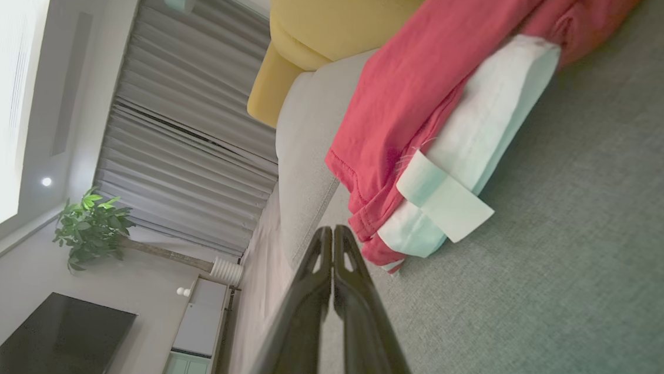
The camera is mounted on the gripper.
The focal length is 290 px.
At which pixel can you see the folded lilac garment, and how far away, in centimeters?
Not in the image

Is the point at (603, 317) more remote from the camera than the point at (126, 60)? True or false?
False

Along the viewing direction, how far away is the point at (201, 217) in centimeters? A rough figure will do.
387 cm

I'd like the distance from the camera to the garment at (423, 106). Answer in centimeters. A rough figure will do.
18 cm

